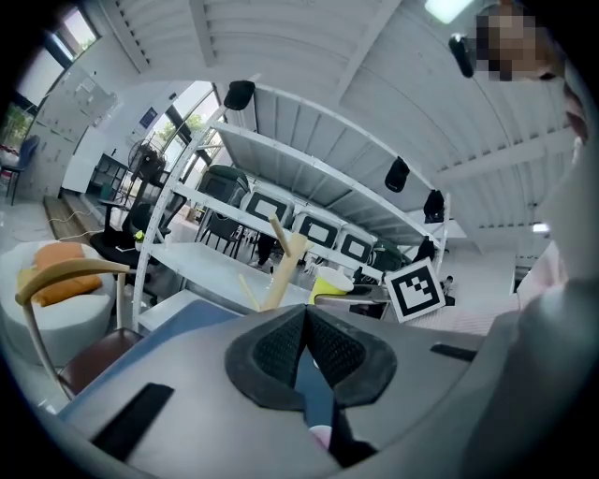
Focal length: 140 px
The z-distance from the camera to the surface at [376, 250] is 95.1 cm.
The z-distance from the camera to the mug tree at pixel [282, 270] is 17.5 cm.
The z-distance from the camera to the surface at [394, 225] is 102.8 cm.
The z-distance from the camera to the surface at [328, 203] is 122.6 cm.
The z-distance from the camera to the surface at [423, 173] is 155.4 cm.
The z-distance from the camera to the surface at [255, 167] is 105.4 cm.
